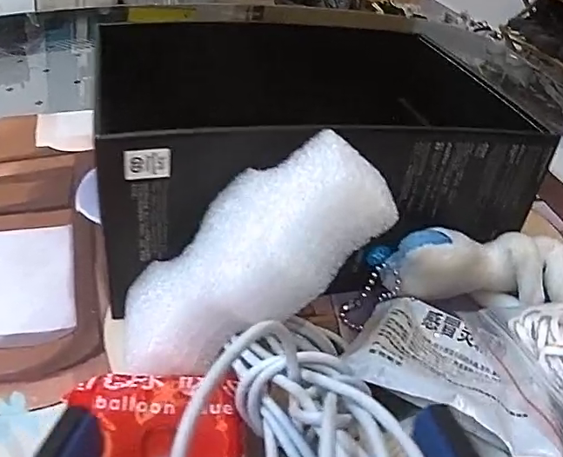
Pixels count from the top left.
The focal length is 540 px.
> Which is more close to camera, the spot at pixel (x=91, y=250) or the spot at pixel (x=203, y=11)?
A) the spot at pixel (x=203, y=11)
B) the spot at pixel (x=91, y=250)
B) the spot at pixel (x=91, y=250)
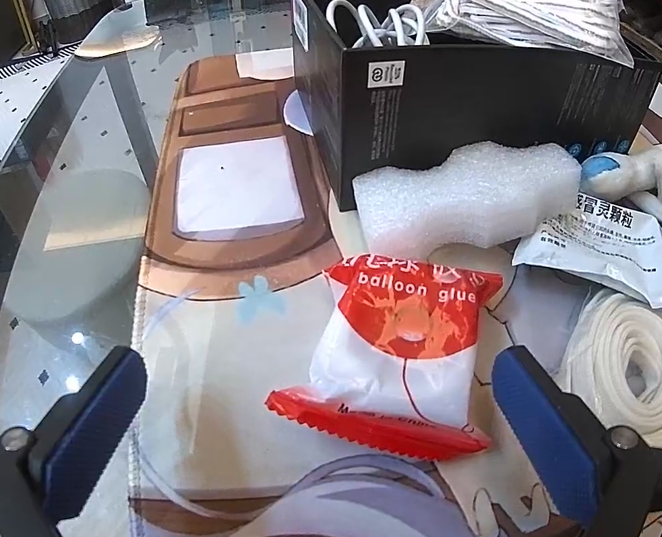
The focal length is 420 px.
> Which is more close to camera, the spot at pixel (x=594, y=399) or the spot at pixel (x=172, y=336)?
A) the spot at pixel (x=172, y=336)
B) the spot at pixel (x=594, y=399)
B) the spot at pixel (x=594, y=399)
